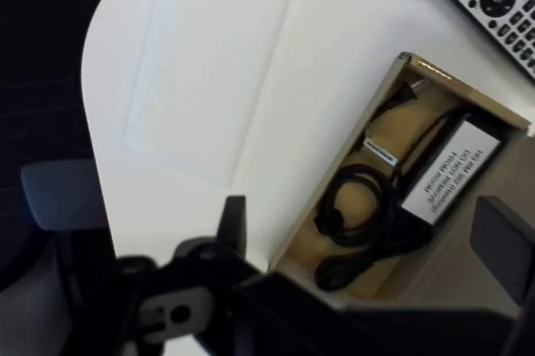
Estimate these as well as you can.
Report the depth value at the white label at (471, 146).
About 14.8 inches from the camera.
